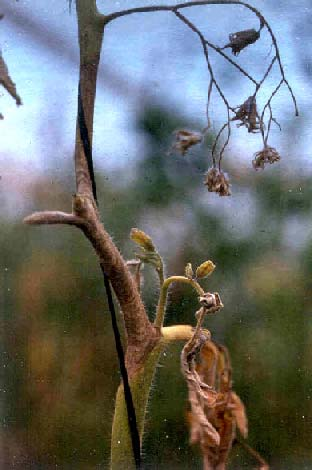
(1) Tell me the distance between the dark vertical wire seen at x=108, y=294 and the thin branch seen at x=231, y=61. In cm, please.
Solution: 11.4 cm
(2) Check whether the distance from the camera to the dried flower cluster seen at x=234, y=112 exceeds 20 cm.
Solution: Yes
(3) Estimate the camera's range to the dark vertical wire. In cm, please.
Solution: 35.2 cm
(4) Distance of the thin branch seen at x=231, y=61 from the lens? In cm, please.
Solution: 37.3 cm
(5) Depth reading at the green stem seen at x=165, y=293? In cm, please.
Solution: 35.0 cm
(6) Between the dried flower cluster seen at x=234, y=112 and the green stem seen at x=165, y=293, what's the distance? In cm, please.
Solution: 8.4 cm
